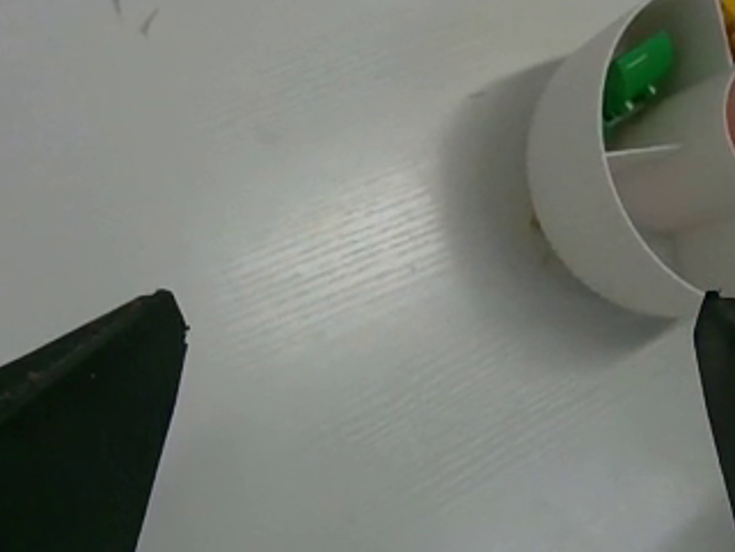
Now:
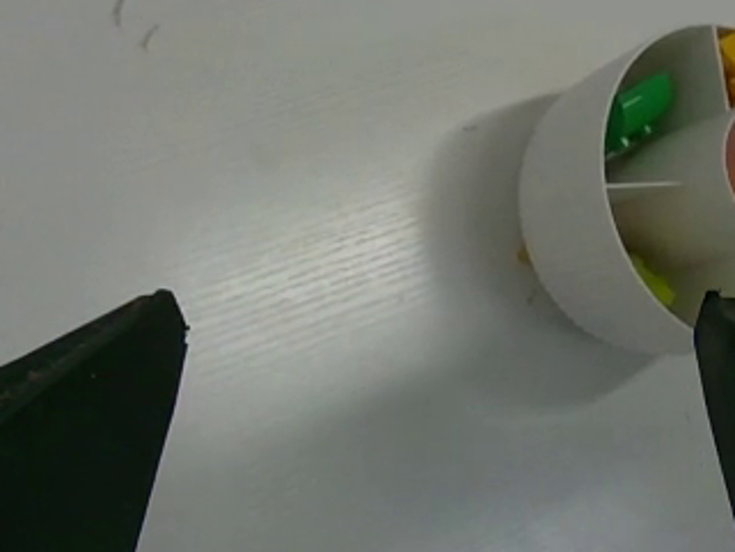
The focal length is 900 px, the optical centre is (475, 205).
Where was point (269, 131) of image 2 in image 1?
[273, 110]
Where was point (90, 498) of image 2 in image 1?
on the gripper
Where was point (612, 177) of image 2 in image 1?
[614, 144]
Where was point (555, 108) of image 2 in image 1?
[558, 74]
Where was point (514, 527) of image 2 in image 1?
[535, 490]
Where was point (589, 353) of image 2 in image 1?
[606, 316]
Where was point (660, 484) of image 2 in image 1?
[683, 443]
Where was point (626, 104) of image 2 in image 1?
[626, 67]
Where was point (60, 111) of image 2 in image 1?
[67, 101]
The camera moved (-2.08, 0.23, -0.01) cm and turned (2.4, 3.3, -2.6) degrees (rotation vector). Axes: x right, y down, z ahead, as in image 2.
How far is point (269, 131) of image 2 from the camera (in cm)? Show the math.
Same point in image 1: (273, 110)
Lens distortion: small
With the camera's turn undone = (273, 110) rotated by (-2.4, -3.3, 2.6) degrees = (222, 137)
Parallax in x = 222 − 269 = -47 px
Pixels from centre = 222 − 475 = -253 px
Depth = (focal length × move right − pixels from centre × move ahead) / parallax = (900 × (-2.08) − (-253) × (-0.01)) / (-47) = (-1872 − 2.53) / (-47) = -1874.53 / (-47) = 39.9 cm
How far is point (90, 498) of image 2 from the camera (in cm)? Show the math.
Same point in image 1: it moves with the camera, so can't triangulate
Estimated depth ≈ 11.4 cm
